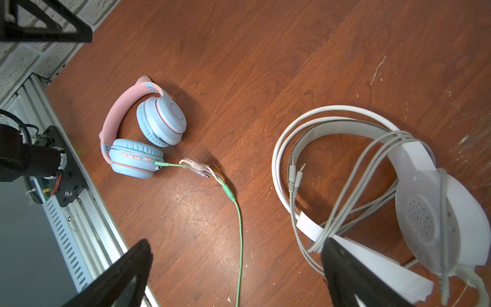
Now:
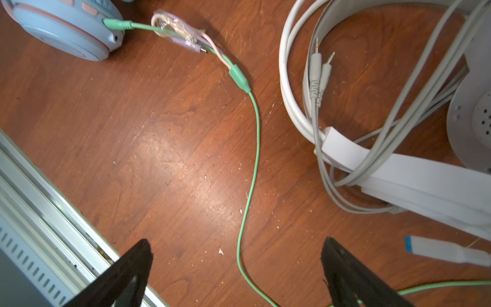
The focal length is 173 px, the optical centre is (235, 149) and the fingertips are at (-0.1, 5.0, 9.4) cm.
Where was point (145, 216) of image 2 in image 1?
[176, 261]
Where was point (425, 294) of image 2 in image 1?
out of view
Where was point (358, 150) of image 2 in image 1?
[318, 228]
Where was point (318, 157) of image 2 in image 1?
[294, 230]
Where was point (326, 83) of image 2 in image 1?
[299, 183]
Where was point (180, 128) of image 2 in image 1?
[208, 197]
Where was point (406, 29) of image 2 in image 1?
[357, 147]
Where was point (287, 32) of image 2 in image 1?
[278, 147]
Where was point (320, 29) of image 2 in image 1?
[295, 150]
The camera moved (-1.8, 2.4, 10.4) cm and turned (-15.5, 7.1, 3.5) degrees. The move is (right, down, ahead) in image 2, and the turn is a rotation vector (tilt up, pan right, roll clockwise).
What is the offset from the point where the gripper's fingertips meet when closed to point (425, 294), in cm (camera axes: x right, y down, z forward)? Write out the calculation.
In image 1: out of view, so can't triangulate
Depth ~ 18.6 cm
Right of the camera ~ 20.6 cm
Down from the camera ~ 14.6 cm
Offset = (right, down, depth) - fingertips = (20.6, 14.6, 18.6) - (-0.1, 5.0, 9.4) = (20.7, 9.6, 9.2) cm
Between the fingers? no
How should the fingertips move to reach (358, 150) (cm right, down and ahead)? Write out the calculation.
In image 1: (318, 228)
Lens distortion: small
With the camera's turn undone = (318, 228) rotated by (15.5, -7.1, -3.5) degrees = (291, 170)
Disparity in x = 291 - 358 = -67 px
Pixels from centre = 291 - 235 = 56 px
Depth = (focal length * move right - pixels from centre * move ahead) / disparity = (173 * (-1.8) - 56 * 10.4) / (-67) = (-311.4 - 582.4) / (-67) = -893.8 / (-67) = 13.3 cm
Right of the camera = (x - centre x) * depth / focal length = (358 - 235) * 13.3 / 173 = 9.5 cm
Down from the camera = (y - centre y) * depth / focal length = (150 - 149) * 13.3 / 173 = 0.1 cm
Offset = (right, down, depth) - fingertips = (9.5, 0.1, 13.3) - (-0.1, 5.0, 9.4) = (9.6, -4.9, 3.9) cm
Between the fingers? no
